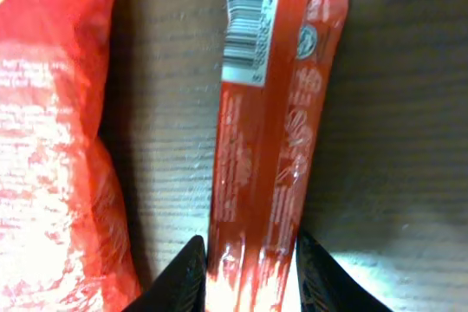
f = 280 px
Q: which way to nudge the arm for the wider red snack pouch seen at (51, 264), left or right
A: left
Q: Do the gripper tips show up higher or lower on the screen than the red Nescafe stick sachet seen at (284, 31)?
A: lower
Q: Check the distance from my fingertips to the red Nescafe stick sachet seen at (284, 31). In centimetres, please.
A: 7.1
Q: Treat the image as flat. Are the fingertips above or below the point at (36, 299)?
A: above
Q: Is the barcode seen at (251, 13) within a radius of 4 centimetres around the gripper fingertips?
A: no
